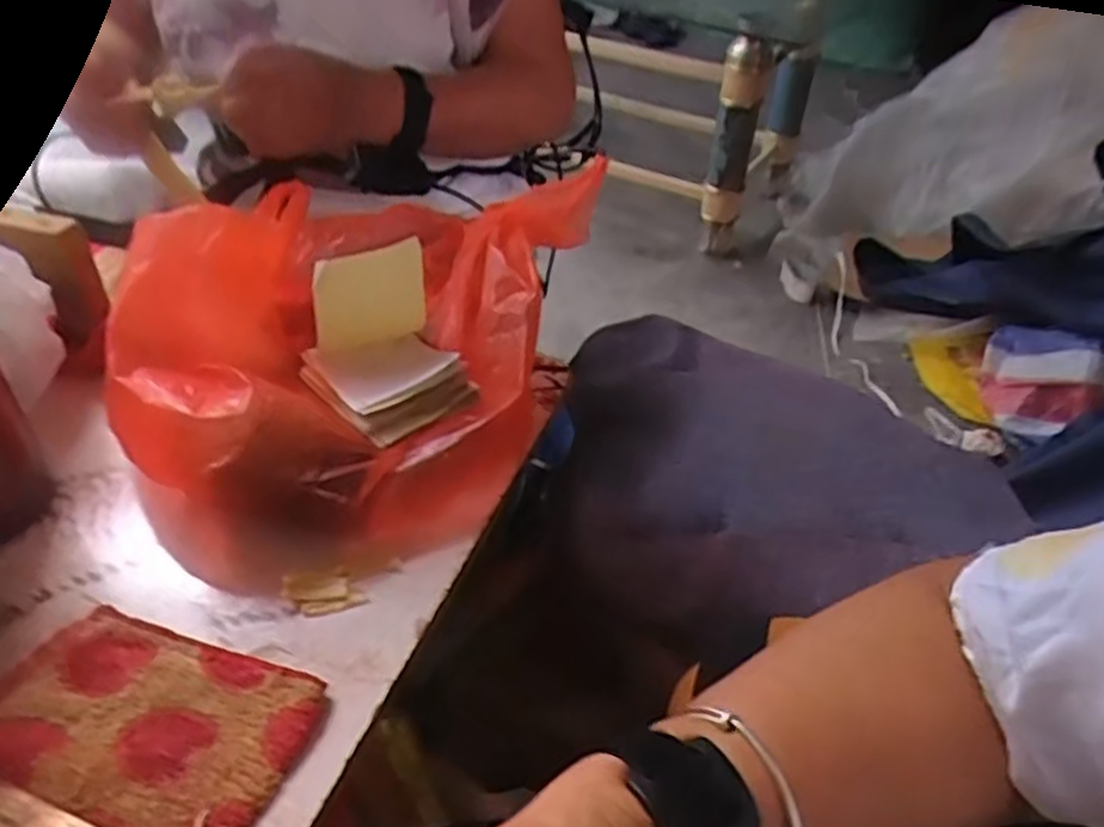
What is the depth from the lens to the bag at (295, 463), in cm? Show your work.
Opposite edges: (103, 383), (536, 383)
True size across the line of sight ≈ 25.5 cm
Size in pixels = 536 - 103 = 433 px
Focal length ≈ 780 px
Distance from the camera = focal length × true size / size in pixels = 780 × 25.5 / 433 = 45.9 cm
